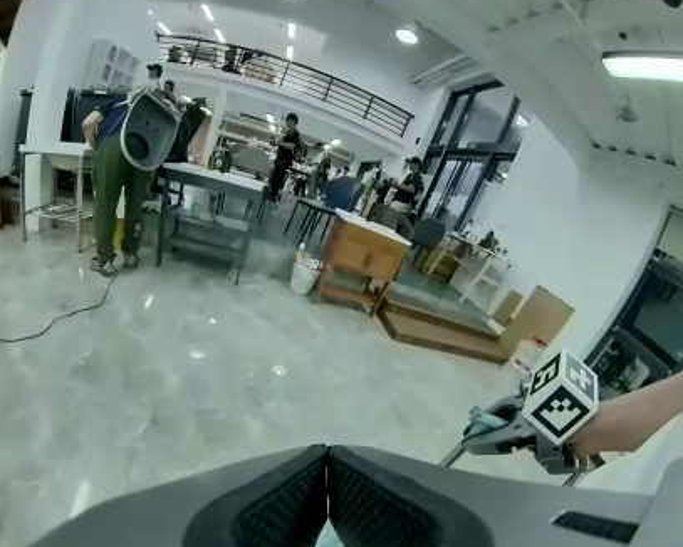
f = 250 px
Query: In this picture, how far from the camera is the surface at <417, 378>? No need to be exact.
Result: approximately 170 cm
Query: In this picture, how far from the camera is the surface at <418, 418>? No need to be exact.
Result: approximately 131 cm
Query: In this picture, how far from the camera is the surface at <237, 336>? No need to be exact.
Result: approximately 137 cm
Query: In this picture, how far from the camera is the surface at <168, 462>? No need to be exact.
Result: approximately 59 cm
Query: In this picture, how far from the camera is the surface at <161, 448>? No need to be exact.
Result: approximately 63 cm
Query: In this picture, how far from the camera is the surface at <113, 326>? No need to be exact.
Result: approximately 102 cm
